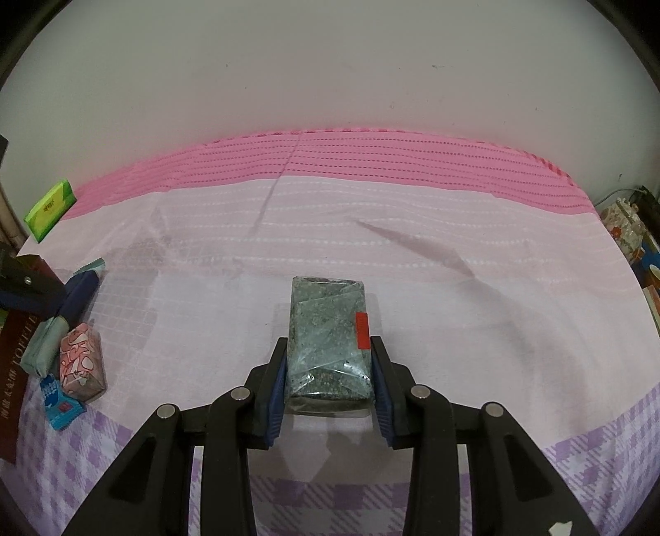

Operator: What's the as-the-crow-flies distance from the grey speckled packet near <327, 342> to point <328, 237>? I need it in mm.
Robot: 97 millimetres
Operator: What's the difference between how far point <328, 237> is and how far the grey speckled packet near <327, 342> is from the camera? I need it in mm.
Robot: 78 millimetres
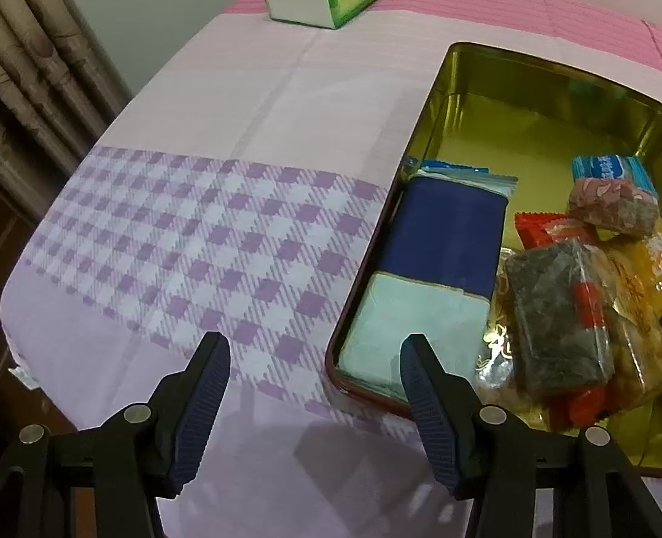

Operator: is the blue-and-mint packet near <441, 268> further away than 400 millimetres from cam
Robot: nope
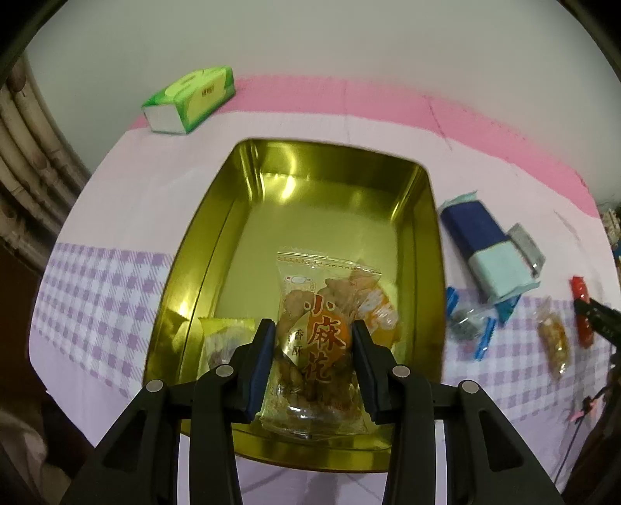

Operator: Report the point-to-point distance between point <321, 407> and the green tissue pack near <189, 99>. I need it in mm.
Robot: 380 millimetres
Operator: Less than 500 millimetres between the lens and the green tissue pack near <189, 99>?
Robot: yep
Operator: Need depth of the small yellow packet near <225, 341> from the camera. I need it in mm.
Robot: 149 millimetres
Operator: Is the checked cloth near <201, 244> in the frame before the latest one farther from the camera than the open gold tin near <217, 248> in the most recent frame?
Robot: yep
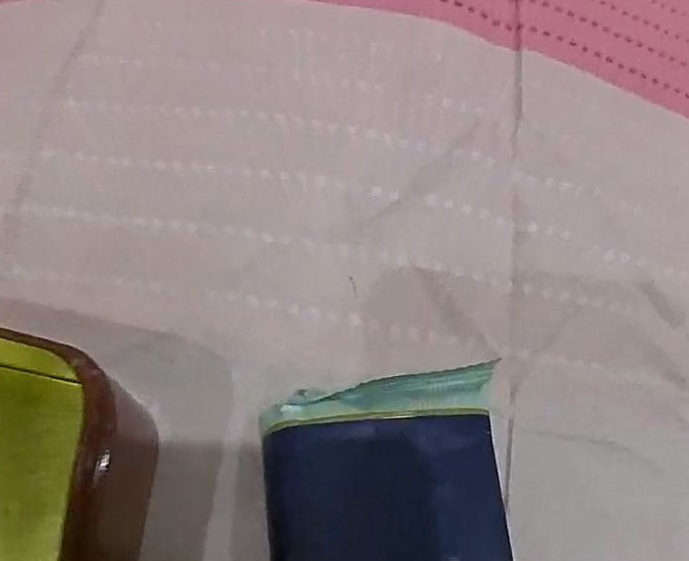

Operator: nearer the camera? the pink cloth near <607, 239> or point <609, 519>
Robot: point <609, 519>
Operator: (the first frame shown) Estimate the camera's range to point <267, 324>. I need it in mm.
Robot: 140 millimetres
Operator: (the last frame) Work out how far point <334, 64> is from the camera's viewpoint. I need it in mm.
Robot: 200 millimetres
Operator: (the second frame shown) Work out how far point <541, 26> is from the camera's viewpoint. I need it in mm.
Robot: 300 millimetres
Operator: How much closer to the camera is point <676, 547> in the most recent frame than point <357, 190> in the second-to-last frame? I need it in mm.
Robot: 83 millimetres
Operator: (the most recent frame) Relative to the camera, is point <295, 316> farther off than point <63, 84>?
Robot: nope
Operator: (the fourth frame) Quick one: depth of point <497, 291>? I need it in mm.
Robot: 173 millimetres
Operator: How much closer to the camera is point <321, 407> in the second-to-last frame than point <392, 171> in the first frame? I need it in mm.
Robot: 159 millimetres
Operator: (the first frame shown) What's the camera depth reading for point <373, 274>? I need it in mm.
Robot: 161 millimetres
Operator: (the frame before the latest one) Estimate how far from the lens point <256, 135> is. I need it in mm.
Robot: 274 millimetres
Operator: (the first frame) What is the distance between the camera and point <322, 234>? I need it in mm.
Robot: 186 millimetres
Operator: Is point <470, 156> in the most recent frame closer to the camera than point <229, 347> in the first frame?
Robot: nope
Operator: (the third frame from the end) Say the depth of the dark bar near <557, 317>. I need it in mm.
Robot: 130 millimetres
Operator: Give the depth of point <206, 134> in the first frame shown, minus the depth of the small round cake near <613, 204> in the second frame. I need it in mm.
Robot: 187 millimetres
